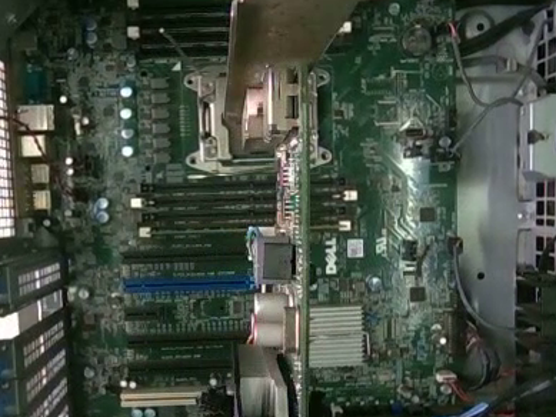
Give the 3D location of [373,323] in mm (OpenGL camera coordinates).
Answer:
(70, -85, -414)

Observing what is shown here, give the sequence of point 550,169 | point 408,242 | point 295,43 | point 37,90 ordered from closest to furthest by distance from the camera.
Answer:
point 295,43 < point 550,169 < point 37,90 < point 408,242

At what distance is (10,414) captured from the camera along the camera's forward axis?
0.930ft

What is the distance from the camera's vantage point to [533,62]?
1.425 feet

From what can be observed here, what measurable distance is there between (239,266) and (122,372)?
116 millimetres

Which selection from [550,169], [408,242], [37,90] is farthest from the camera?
[408,242]

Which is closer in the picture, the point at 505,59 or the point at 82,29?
the point at 82,29

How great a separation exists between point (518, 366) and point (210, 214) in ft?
0.757

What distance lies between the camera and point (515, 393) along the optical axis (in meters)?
0.320

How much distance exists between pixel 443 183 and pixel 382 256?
6.9cm

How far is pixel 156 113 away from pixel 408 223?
196 mm

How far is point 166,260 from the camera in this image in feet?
1.302

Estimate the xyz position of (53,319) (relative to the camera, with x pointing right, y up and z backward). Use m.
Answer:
(-0.150, -0.074, -0.360)

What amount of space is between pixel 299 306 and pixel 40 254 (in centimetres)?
26.8

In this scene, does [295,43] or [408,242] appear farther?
[408,242]

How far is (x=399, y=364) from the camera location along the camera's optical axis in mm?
417

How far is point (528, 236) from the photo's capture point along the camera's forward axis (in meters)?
0.436

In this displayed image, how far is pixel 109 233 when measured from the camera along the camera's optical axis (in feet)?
1.295

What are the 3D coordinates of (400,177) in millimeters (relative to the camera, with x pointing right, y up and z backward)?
(88, 21, -416)

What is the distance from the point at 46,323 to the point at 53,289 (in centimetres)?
2.9

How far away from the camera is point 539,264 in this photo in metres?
0.400

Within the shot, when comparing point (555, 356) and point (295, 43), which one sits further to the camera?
point (555, 356)

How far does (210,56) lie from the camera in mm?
401
